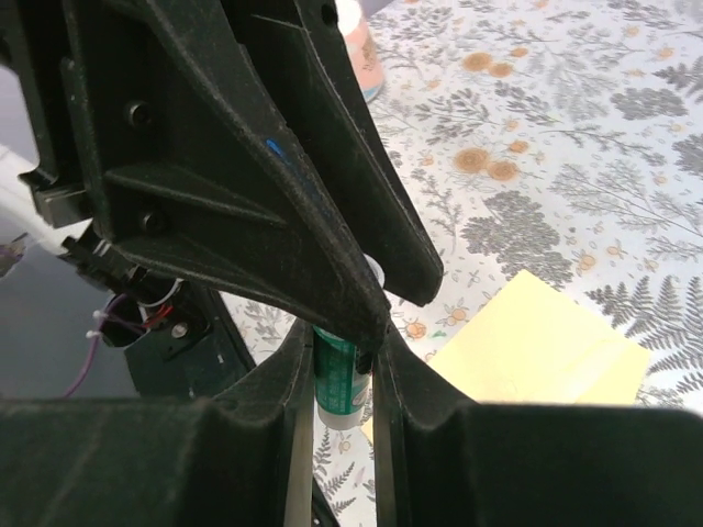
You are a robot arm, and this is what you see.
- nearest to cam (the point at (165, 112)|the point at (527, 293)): point at (165, 112)
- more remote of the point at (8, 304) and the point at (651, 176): point at (8, 304)
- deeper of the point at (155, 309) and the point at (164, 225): point at (155, 309)
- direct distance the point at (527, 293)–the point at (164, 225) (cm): 36.4
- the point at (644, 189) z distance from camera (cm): 42.6
